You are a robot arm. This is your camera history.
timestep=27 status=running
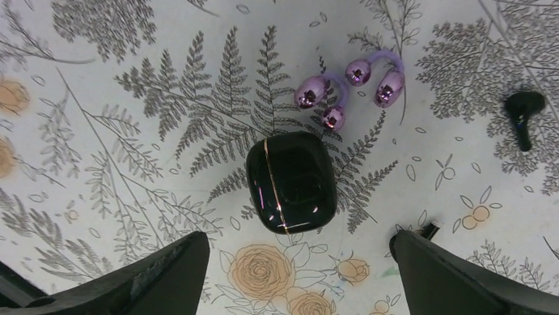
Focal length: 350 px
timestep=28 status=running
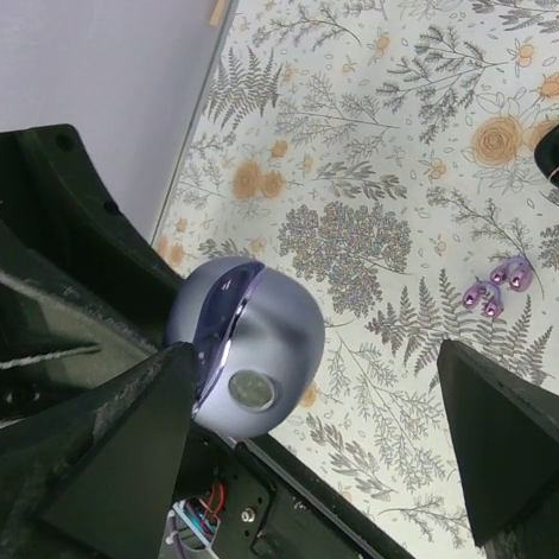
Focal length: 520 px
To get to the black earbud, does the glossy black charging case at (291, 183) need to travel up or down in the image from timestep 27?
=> up
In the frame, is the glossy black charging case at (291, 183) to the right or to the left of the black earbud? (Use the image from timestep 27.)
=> left
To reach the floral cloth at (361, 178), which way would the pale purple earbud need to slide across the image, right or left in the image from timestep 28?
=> left
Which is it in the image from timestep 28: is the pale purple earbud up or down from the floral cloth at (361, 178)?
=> down
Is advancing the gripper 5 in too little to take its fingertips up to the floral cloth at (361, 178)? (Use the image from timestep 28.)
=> yep
